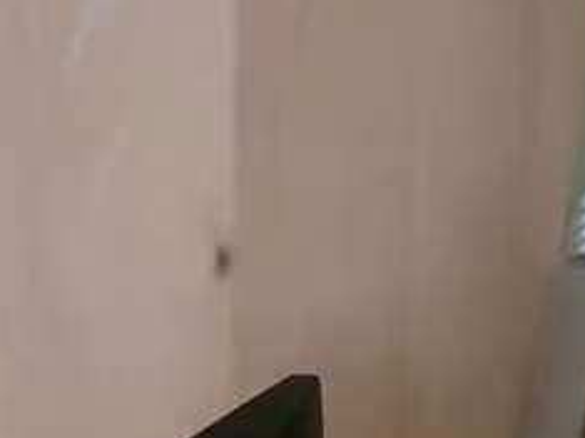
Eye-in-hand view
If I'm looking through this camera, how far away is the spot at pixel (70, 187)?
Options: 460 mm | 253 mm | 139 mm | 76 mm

139 mm

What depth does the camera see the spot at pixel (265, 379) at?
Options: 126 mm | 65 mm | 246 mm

126 mm

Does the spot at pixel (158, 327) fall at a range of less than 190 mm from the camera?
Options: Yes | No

Yes

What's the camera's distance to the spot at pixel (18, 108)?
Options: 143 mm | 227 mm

143 mm

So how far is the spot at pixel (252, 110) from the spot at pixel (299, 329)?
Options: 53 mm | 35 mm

35 mm

